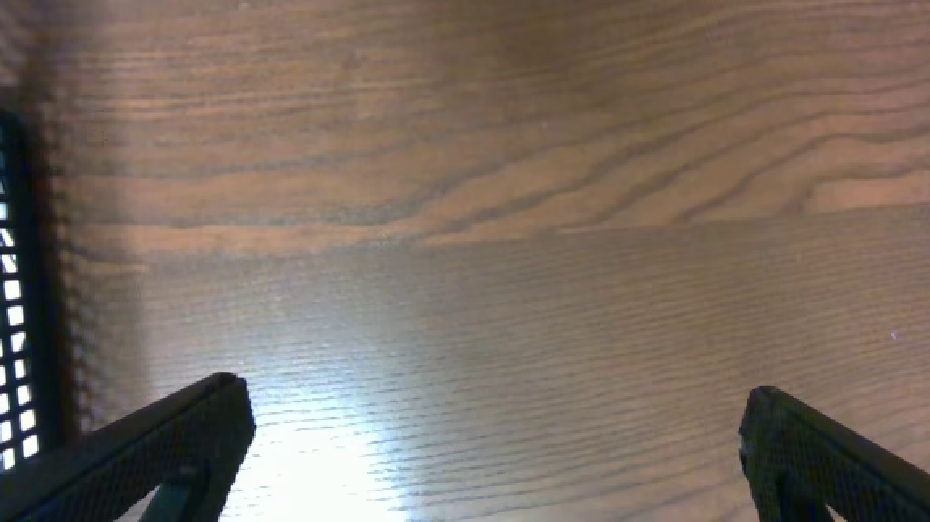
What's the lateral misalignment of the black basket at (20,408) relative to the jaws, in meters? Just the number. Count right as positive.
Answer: -0.220
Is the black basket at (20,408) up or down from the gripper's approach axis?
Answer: down
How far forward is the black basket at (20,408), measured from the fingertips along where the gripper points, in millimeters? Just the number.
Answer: 112
